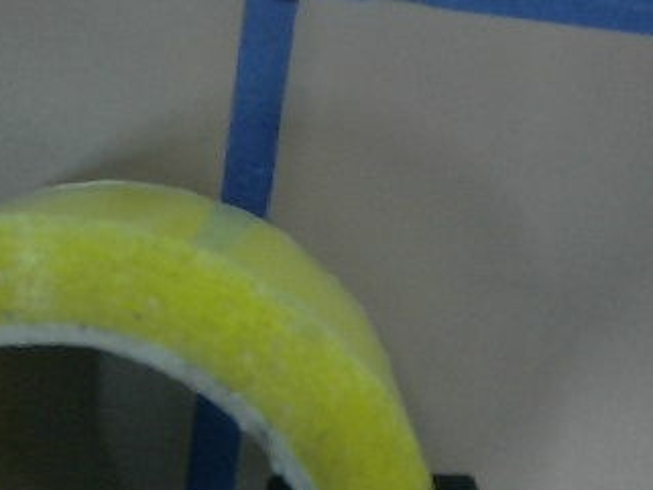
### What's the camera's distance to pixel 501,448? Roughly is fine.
Maybe 19 cm.

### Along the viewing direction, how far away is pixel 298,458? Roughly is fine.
About 13 cm.

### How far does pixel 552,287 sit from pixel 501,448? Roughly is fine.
Just about 3 cm.

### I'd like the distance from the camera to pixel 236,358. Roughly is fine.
Looks like 12 cm.

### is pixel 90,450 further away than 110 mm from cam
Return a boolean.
True

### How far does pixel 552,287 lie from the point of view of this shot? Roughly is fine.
Looks like 18 cm.

